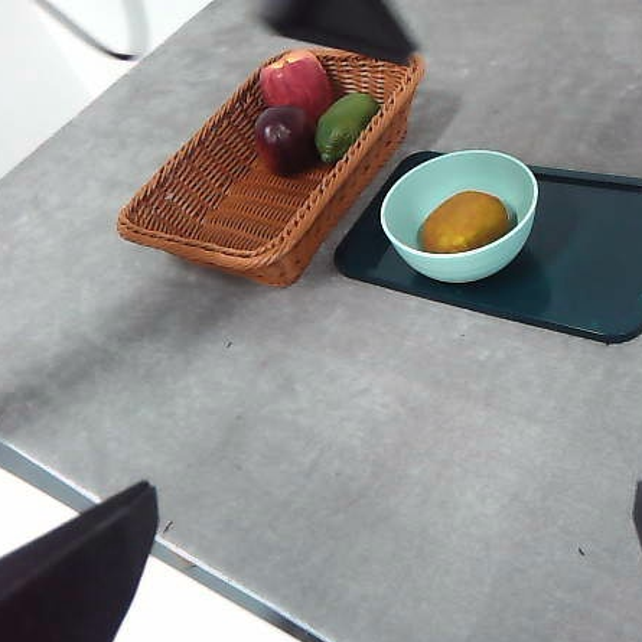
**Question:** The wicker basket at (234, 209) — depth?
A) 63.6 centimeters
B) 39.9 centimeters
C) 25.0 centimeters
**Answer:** A)

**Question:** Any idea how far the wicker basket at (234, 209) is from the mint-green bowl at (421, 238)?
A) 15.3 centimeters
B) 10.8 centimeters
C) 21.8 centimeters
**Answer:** C)

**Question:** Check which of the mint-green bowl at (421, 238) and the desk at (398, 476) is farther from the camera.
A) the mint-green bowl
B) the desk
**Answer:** A)

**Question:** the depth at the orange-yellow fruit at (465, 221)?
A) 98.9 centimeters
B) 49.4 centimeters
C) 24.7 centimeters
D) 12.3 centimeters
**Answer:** B)

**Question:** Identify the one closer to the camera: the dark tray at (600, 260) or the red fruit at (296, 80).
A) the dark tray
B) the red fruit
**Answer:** A)

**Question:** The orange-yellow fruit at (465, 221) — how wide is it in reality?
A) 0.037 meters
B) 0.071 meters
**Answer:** B)

